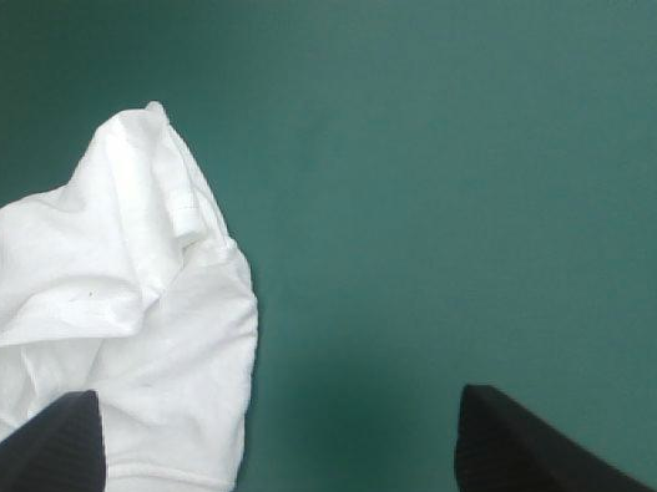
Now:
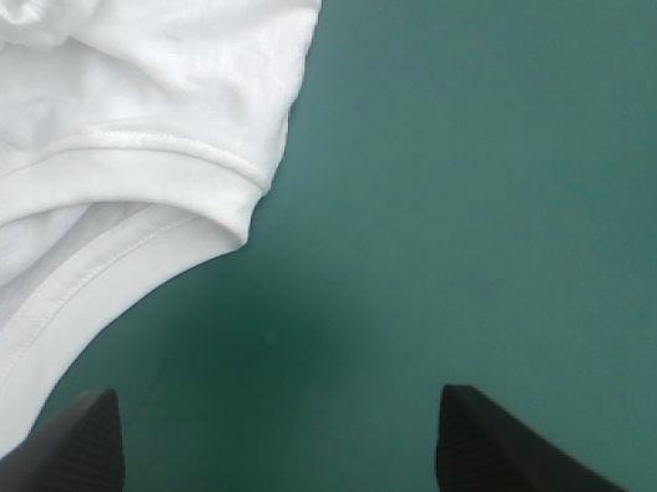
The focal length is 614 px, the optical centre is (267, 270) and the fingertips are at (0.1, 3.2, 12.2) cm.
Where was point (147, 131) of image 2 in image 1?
[133, 462]
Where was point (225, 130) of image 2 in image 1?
[189, 454]
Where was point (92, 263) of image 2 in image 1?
out of view
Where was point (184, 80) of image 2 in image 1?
[157, 416]
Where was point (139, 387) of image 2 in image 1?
out of view
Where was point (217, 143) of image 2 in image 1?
[184, 467]
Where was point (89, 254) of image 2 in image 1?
out of view
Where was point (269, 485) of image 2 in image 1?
out of view
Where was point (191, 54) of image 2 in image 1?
[161, 393]
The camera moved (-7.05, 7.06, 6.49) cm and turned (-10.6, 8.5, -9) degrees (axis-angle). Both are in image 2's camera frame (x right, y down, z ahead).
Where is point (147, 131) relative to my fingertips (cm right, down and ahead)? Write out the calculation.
Match in image 1: (133, 462)
Lens distortion: small
With the camera's turn undone = (133, 462) rotated by (10.6, -8.5, 9) degrees = (20, 319)
Parallax in y = 319 - 131 = 188 px
Pixels from centre = 319 - 270 = 49 px
Depth = (focal length * move down - pixels from centre * move ahead) / parallax = (614 * 7.06 - 49 * 6.49) / 188 = (4334.84 - 318.01) / 188 = 4016.83 / 188 = 21.4 cm
Right of the camera = (x - centre x) * depth / focal length = (147 - 267) * 21.4 / 614 = -4.2 cm
Down from the camera = (y - centre y) * depth / focal length = (131 - 270) * 21.4 / 614 = -4.8 cm
Offset = (right, down, depth) - fingertips = (-4.2, -4.8, 21.4) - (0.1, 3.2, 12.2) = (-4.3, -8.0, 9.2) cm
Would the fingertips close on that exact spot? no
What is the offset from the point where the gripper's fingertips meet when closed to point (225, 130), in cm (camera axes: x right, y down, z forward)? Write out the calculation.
Match in image 1: (189, 454)
Lens distortion: small
With the camera's turn undone = (189, 454) rotated by (10.6, -8.5, 9) degrees = (79, 318)
Parallax in y = 318 - 130 = 188 px
Pixels from centre = 318 - 270 = 48 px
Depth = (focal length * move down - pixels from centre * move ahead) / parallax = (614 * 7.06 - 48 * 6.49) / 188 = (4334.84 - 311.52) / 188 = 4023.32 / 188 = 21.4 cm
Right of the camera = (x - centre x) * depth / focal length = (225 - 267) * 21.4 / 614 = -1.5 cm
Down from the camera = (y - centre y) * depth / focal length = (130 - 270) * 21.4 / 614 = -4.9 cm
Offset = (right, down, depth) - fingertips = (-1.5, -4.9, 21.4) - (0.1, 3.2, 12.2) = (-1.6, -8.1, 9.2) cm
Would the fingertips close on that exact spot? no
